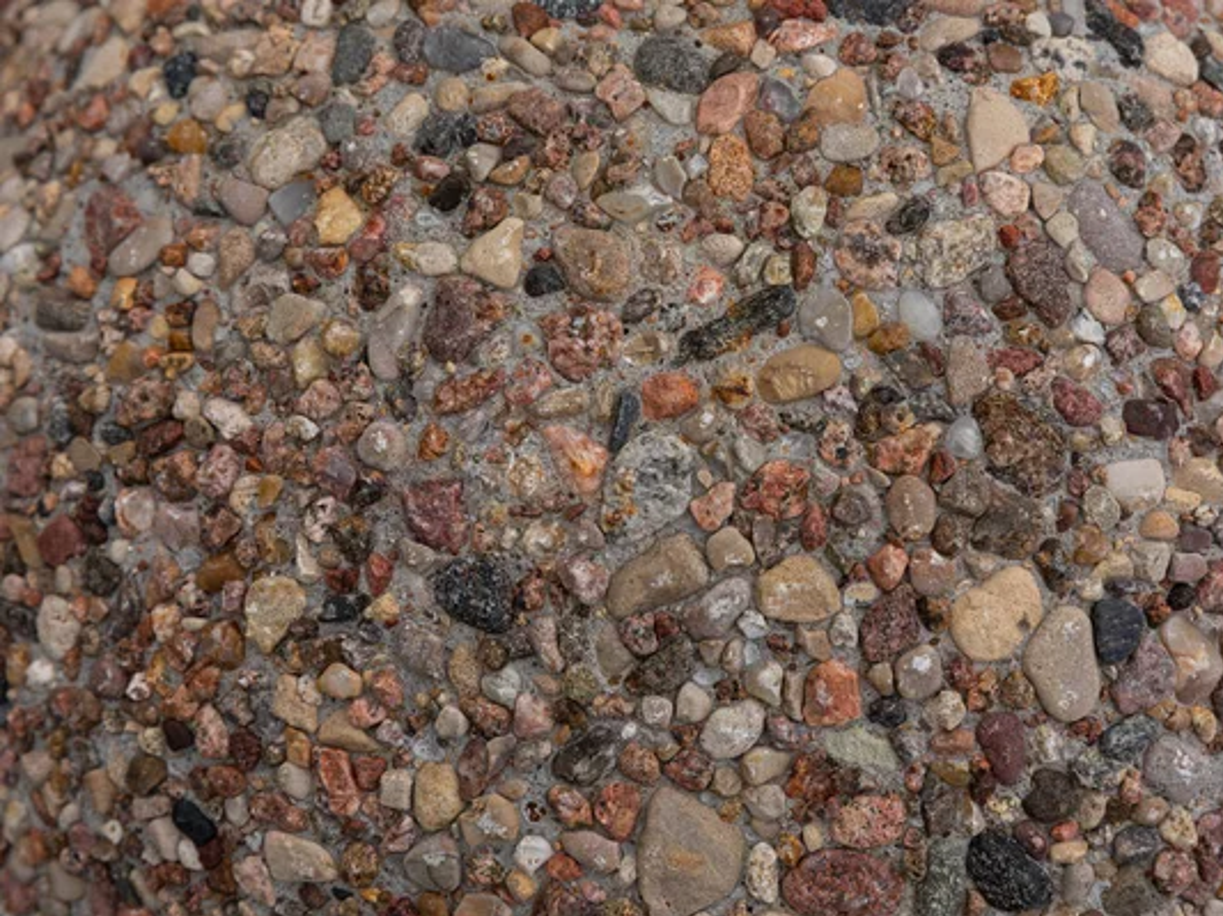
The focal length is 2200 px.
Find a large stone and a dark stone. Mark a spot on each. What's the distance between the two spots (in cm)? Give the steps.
Large stone: pixel (1063, 664), depth ≈ 41.6 cm
Dark stone: pixel (737, 324), depth ≈ 41.6 cm
Gap across the image ≈ 8.9 cm
Depth gap = 41.6 − 41.6 = 0.0 cm
Total distance = √(gap across the image² + depth gap²) = √(8.9² + 0.0²) = 8.9 cm
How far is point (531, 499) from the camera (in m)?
0.413
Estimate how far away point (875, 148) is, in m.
0.427
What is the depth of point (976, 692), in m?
0.415
